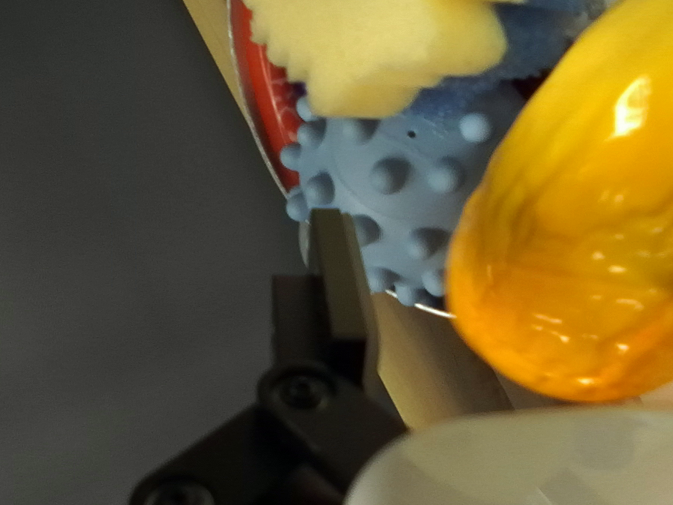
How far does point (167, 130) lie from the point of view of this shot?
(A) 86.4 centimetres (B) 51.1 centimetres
(B) 51.1 centimetres

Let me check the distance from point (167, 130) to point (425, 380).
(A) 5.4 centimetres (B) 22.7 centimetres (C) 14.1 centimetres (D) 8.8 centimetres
(B) 22.7 centimetres

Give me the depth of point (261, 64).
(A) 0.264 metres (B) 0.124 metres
(A) 0.264 metres

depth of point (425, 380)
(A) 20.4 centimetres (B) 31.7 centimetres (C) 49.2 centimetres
(C) 49.2 centimetres

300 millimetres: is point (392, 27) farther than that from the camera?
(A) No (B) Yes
(A) No

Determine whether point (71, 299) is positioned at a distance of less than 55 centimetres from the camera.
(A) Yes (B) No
(A) Yes

